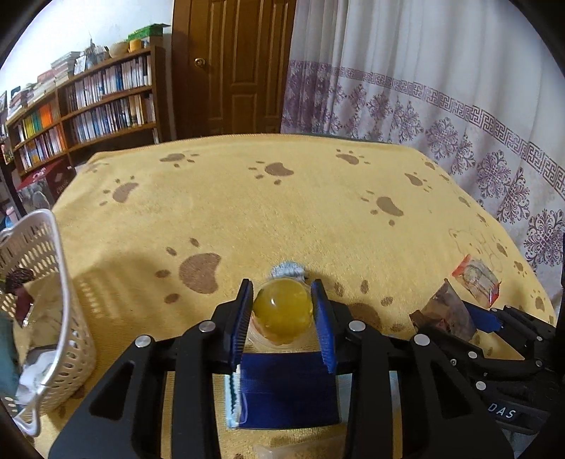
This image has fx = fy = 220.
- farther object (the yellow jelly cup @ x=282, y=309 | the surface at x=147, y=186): The surface at x=147, y=186
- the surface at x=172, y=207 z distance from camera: 9.0 inches
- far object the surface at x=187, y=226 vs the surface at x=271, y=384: The surface at x=187, y=226
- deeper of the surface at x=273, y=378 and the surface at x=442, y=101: The surface at x=442, y=101
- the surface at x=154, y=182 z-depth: 10.1 inches
